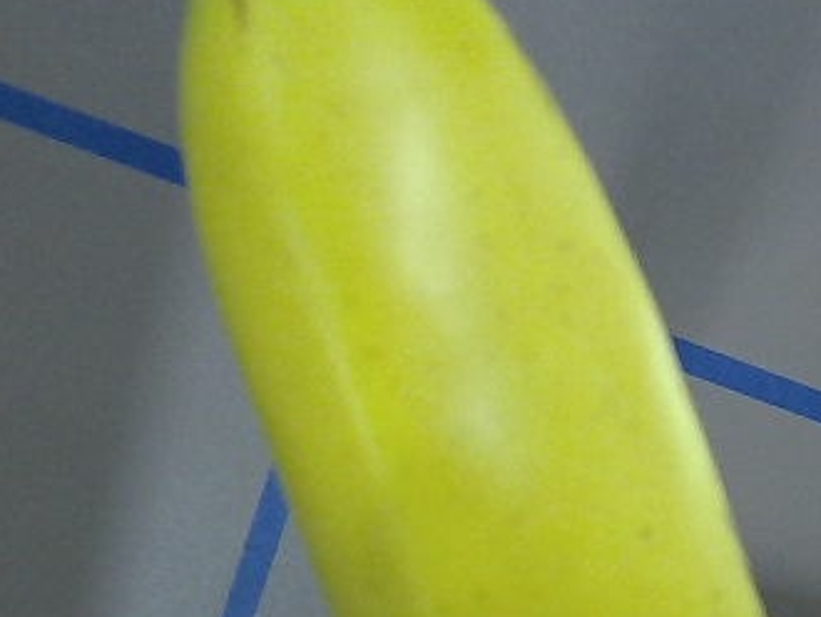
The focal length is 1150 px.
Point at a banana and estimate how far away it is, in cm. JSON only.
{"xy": [459, 359], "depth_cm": 9.6}
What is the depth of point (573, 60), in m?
0.355
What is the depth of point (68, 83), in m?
0.340
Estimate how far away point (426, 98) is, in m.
0.100
